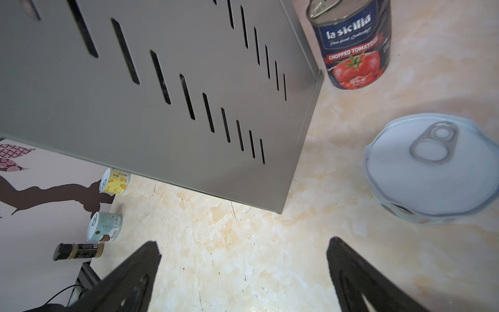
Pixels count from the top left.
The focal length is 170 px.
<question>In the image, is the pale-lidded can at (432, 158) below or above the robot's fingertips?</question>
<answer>above</answer>
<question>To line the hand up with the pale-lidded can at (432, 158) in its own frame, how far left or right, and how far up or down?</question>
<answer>right 14.1 cm, then up 2.3 cm</answer>
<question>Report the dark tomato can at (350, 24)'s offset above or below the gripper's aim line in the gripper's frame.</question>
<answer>up 11.1 cm</answer>
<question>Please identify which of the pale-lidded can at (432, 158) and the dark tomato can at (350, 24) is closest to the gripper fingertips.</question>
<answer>pale-lidded can</answer>
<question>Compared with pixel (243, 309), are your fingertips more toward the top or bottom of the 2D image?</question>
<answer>top</answer>
